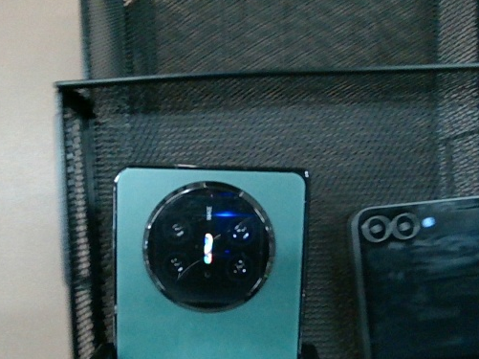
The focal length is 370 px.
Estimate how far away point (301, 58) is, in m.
0.307
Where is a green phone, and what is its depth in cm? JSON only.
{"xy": [208, 357], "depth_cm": 14.3}
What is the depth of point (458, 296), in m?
0.171
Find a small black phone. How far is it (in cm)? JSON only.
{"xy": [437, 285], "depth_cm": 17.2}
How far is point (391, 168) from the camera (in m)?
0.306
